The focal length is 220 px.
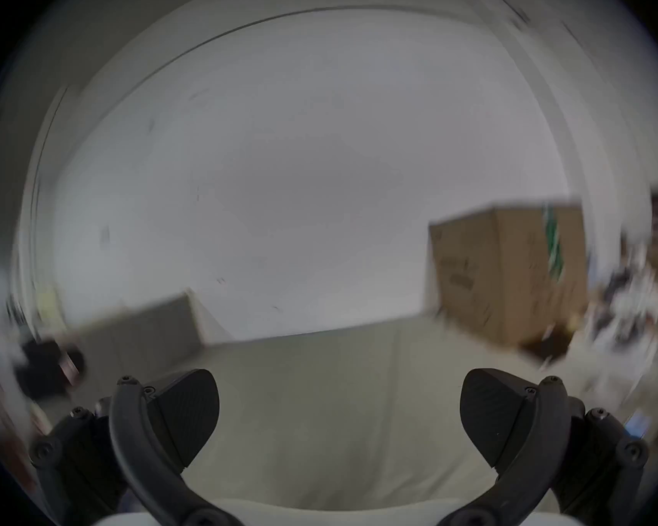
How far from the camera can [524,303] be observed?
0.504m

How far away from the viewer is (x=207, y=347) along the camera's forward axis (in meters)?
1.213

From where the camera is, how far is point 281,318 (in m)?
1.238

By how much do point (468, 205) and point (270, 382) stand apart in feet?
4.401

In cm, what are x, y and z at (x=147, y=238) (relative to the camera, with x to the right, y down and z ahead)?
(-141.6, -19.7, 132.7)

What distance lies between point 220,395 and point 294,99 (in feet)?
5.385

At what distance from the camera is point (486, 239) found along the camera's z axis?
0.615 metres

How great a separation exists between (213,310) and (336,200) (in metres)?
1.038

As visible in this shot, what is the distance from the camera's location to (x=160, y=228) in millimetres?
1306

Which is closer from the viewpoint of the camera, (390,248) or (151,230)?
(390,248)

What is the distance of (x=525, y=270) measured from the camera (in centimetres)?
49.8

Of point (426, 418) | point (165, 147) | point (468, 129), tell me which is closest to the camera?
point (426, 418)

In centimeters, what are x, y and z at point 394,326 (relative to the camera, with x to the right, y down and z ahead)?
(33.4, 32.3, 105.2)

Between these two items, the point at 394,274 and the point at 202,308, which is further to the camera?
the point at 202,308

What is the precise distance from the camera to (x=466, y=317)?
845mm

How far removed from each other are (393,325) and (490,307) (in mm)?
536

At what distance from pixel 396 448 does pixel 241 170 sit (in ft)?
4.850

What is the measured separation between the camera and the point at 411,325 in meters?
1.007

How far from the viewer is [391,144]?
1.118 metres

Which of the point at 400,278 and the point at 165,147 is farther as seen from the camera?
the point at 165,147

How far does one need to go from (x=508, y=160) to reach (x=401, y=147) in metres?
0.766

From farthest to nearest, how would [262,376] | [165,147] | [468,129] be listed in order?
[165,147] > [468,129] > [262,376]

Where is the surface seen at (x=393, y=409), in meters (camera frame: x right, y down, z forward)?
(0.162, 0.374, 0.459)
